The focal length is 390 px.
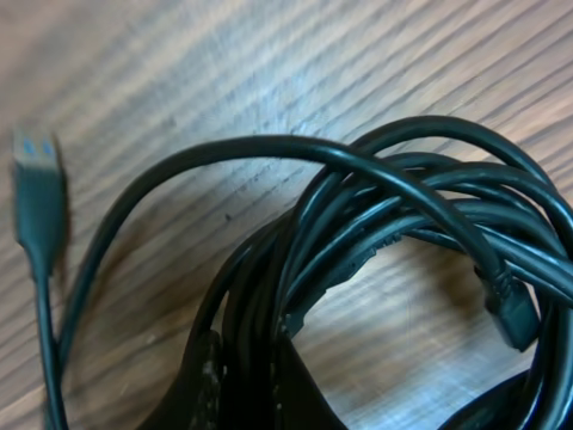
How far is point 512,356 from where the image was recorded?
0.475ft

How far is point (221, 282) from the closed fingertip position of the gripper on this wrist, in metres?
0.021

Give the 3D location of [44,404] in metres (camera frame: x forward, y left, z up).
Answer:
(0.130, 0.086, -0.067)

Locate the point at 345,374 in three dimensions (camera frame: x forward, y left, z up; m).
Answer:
(0.140, -0.021, -0.057)

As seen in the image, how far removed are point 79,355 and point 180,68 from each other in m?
0.108

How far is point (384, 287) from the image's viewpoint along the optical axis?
14.1cm

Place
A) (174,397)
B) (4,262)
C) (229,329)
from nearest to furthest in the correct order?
(174,397)
(229,329)
(4,262)

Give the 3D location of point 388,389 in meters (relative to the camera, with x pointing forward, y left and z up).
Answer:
(0.141, -0.036, -0.062)

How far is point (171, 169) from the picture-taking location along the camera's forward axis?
0.359 feet

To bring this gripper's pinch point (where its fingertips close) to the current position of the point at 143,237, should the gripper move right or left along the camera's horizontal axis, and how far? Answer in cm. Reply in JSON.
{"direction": "left", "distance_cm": 4.2}

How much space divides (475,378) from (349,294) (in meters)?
0.055

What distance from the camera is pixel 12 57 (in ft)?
0.428

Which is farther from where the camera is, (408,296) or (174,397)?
(408,296)

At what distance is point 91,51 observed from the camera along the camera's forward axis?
133 mm

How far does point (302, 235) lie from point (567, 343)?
0.235 feet

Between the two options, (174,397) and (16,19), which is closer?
(174,397)

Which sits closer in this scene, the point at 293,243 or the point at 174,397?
the point at 174,397

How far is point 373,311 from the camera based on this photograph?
0.141 meters

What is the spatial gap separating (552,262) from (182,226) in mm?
109

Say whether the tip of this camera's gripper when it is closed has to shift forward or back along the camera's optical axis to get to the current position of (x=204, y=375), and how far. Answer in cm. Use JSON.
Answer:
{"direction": "back", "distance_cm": 2.6}

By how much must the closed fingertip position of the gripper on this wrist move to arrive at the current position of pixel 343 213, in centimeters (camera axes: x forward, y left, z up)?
(0.9, -2.4, 3.4)

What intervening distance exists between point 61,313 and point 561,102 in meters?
0.195

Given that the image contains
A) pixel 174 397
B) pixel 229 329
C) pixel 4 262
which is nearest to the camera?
pixel 174 397

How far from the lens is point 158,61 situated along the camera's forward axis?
135 mm

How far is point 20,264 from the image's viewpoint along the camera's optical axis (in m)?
0.130

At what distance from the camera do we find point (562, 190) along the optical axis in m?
0.147

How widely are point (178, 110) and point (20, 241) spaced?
7.2 centimetres
